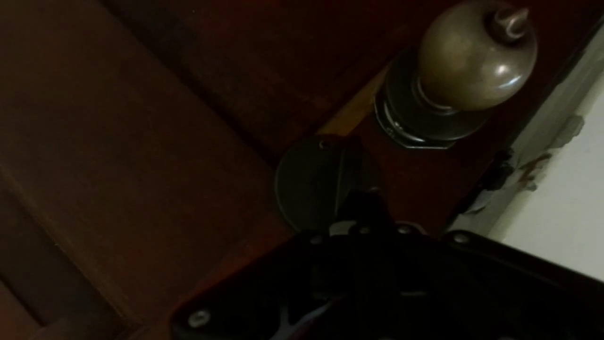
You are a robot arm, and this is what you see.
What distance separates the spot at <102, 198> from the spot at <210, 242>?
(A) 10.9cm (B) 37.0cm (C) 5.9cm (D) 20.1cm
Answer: C
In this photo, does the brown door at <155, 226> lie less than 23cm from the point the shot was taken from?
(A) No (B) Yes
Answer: B
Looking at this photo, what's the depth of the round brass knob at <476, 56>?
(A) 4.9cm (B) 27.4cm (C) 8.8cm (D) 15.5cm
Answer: D
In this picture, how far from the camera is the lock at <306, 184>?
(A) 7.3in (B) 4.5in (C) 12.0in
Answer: A
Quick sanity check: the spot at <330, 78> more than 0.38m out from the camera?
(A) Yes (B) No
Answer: B
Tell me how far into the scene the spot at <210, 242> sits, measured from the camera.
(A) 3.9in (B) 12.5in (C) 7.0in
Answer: C
